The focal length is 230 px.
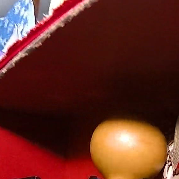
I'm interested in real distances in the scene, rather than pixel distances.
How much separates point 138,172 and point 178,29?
0.077 metres

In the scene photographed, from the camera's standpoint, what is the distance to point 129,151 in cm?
12.2

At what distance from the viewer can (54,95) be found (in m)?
0.192

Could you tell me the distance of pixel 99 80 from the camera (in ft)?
0.540

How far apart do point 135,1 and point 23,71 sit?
8.8 cm

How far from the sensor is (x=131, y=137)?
125 millimetres

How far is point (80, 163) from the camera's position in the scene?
255 mm

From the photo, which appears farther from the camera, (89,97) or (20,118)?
(20,118)

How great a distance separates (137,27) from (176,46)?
27 millimetres

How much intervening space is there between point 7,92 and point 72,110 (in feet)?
0.249

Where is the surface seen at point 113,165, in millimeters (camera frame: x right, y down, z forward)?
(13, 41, 124)

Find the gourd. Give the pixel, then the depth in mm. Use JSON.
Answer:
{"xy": [123, 169], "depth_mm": 121}

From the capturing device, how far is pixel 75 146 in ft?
0.869

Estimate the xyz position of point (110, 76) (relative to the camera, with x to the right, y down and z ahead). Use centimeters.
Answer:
(1.4, -0.9, 15.8)

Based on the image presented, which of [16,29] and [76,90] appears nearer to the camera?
[76,90]

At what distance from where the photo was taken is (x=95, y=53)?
0.130 m

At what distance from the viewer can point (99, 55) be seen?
132 millimetres

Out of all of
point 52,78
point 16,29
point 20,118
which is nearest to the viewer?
point 52,78
